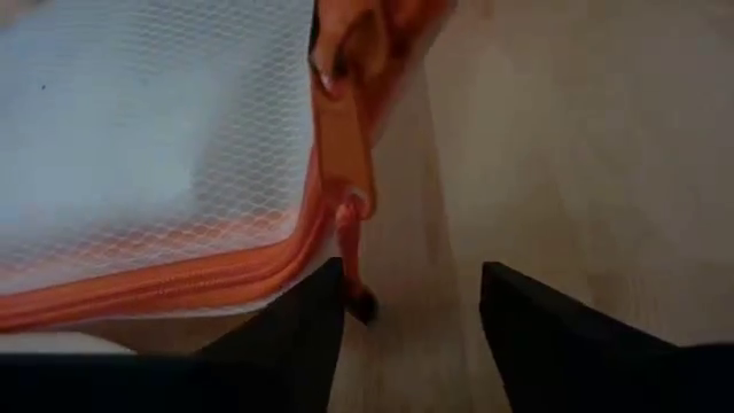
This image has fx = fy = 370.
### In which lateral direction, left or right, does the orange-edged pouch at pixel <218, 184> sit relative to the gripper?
Left

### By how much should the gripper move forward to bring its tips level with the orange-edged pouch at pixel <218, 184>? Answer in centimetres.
4.6 cm

